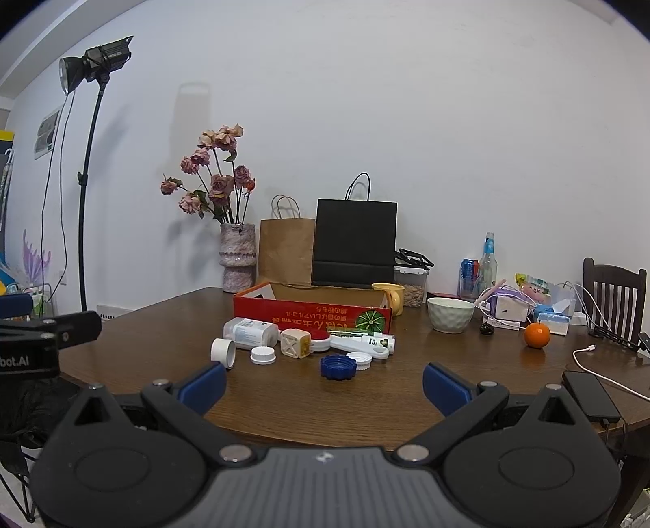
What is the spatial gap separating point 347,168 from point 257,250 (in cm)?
43.8

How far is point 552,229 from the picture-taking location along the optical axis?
0.907 meters

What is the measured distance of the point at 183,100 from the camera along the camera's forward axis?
104.6 cm

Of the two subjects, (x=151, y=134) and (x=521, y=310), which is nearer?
(x=521, y=310)

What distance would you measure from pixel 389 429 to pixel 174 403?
0.943 ft

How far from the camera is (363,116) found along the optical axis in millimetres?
961

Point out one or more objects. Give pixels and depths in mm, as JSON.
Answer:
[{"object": "bowl", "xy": [450, 315], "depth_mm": 649}, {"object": "orange", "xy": [536, 335], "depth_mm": 548}, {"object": "white bottle", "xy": [250, 333], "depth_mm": 503}, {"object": "brown wooden table", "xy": [284, 390], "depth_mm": 390}, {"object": "red cardboard box", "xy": [313, 315], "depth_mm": 603}]

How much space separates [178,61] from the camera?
1014 millimetres

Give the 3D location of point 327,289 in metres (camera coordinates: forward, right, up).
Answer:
(0.822, 0.003, 0.007)

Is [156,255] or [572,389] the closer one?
[572,389]

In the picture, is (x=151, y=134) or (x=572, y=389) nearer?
(x=572, y=389)

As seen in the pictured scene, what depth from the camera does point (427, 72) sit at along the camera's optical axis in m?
0.886

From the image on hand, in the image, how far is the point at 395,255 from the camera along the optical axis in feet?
3.021

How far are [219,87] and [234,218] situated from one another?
0.619 meters

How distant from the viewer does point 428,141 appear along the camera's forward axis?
0.941m

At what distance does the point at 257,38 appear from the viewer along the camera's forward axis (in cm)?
95.0

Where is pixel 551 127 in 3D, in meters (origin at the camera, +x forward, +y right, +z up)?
(0.829, 0.913, 0.668)

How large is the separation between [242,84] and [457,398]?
4.377 ft
